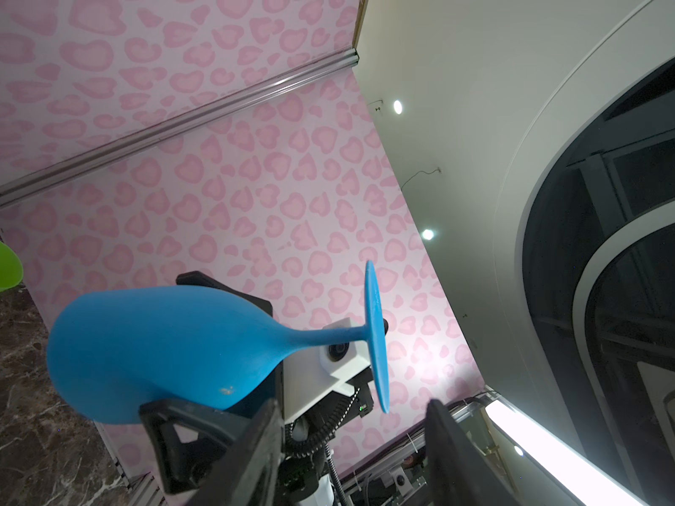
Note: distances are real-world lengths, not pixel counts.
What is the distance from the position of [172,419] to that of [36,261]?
2.936ft

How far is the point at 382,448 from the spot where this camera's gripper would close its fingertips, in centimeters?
89.7

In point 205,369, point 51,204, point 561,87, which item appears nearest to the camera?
point 205,369

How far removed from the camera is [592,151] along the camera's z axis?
1731mm

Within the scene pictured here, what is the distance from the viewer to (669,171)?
1471mm

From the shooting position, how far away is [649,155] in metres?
1.52

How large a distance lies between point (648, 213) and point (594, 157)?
58.4cm

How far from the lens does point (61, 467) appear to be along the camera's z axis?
1.880ft

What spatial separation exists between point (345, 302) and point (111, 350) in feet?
2.38

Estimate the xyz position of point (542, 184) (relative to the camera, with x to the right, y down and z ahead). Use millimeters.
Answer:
(1343, -421, 1783)

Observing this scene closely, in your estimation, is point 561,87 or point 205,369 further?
point 561,87

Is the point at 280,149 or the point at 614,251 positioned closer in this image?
the point at 280,149

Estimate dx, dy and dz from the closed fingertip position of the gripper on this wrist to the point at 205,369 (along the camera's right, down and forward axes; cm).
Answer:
(-6.6, 0.1, 4.3)

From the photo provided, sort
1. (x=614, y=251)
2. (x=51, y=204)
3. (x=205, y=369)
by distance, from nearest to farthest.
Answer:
(x=205, y=369) < (x=51, y=204) < (x=614, y=251)

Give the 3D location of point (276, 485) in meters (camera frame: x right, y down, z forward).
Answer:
(-0.058, 0.211, 0.277)

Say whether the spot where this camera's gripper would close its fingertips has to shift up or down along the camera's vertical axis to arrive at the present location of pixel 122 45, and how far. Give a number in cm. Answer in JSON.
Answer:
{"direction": "up", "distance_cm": 38.9}

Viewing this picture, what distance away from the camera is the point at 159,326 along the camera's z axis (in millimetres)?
137

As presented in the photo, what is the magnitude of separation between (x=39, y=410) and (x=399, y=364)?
2.682 feet

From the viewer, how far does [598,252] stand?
1546mm

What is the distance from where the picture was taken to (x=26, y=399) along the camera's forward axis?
56.8 cm

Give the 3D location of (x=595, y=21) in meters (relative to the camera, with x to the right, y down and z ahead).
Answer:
(1.105, -0.927, 1.159)

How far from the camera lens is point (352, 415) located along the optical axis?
29.0 centimetres

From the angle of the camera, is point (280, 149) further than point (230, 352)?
Yes

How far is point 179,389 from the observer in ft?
0.46

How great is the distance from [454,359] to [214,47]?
979mm

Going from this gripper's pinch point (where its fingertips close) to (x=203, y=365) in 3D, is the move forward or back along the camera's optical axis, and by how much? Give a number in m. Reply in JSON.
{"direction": "forward", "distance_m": 0.042}

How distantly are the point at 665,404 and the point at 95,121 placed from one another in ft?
9.81
